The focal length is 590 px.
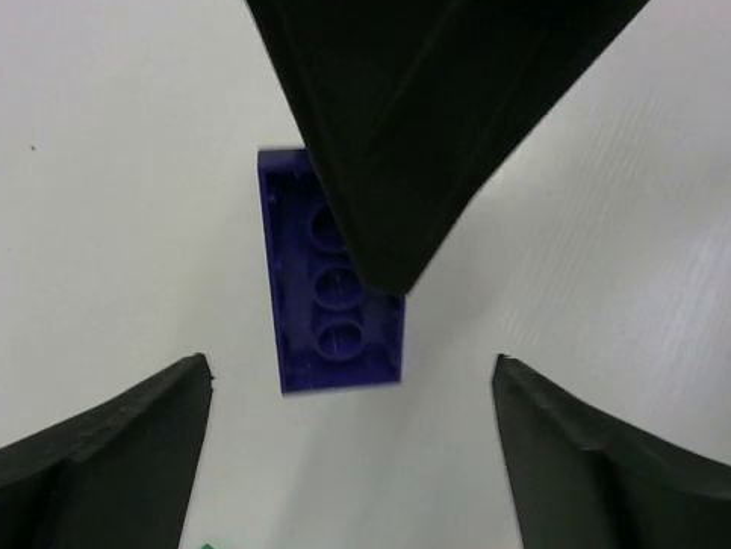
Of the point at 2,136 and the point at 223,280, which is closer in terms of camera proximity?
the point at 223,280

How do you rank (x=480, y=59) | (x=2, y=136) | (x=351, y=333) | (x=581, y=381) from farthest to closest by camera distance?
(x=2, y=136), (x=581, y=381), (x=351, y=333), (x=480, y=59)

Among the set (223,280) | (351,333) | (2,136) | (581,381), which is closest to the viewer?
(351,333)

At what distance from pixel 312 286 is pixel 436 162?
4.3 centimetres

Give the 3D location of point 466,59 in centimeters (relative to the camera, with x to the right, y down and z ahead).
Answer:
(1.7, -3.5, 9.8)

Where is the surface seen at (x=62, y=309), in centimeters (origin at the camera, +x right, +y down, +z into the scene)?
(-20.1, 2.3, 39.5)

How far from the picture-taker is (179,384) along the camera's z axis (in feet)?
0.414

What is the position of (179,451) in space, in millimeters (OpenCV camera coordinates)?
(-40, 38, 125)

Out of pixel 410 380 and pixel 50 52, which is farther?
pixel 50 52

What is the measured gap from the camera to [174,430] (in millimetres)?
123

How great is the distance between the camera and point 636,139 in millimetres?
370

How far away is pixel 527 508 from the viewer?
0.117 metres

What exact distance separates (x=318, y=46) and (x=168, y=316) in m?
0.323

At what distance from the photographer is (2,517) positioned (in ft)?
0.217

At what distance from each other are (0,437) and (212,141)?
0.790 ft

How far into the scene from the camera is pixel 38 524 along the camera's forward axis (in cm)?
7.3

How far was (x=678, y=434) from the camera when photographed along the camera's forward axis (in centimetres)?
34.8

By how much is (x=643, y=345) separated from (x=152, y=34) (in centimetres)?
38.1

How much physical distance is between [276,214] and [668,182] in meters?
0.318

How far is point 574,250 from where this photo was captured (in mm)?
366

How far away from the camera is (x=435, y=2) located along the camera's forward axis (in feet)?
0.306

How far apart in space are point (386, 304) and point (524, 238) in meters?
0.248

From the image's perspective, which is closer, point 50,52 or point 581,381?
point 581,381
